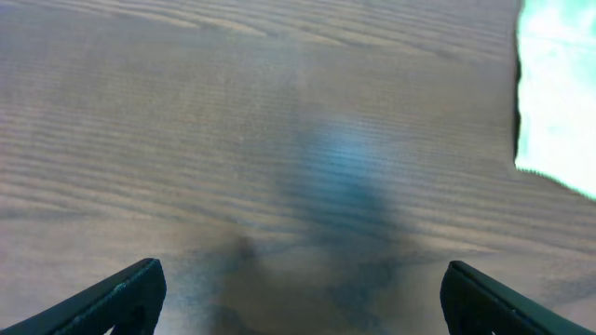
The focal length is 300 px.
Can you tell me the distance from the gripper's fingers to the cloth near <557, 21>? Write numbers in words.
Four hundred four millimetres.
